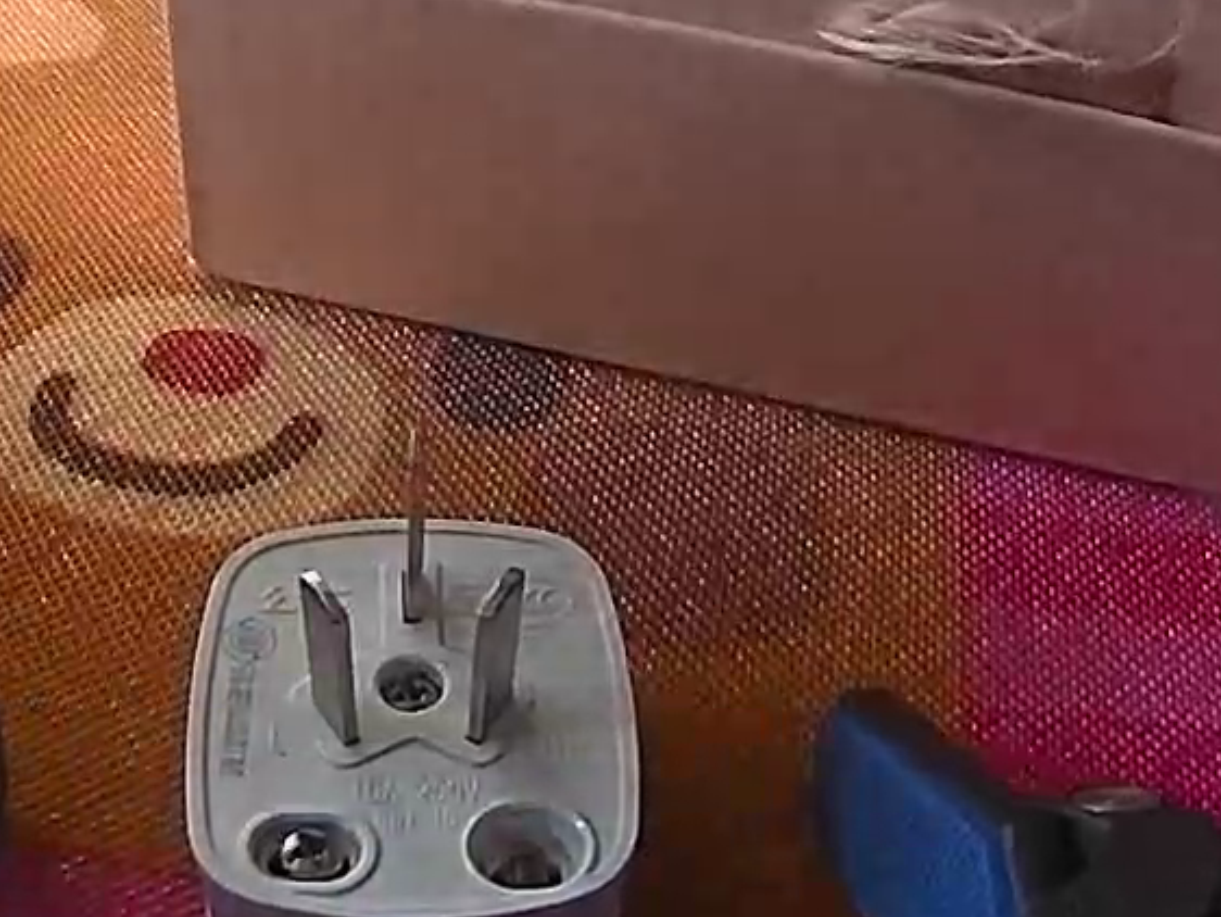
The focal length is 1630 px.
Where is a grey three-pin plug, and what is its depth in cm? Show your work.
Position in the image: (405, 781)
Endpoints: (185, 770), (639, 770)
Size in pixels = 639 − 185 = 454 px
Real size ≈ 3.6 cm
Distance = focal length × real size / size in pixels = 1630 × 3.6 / 454 = 12.9 cm
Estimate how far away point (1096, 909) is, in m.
0.079
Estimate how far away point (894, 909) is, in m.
0.113
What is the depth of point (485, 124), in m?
0.191
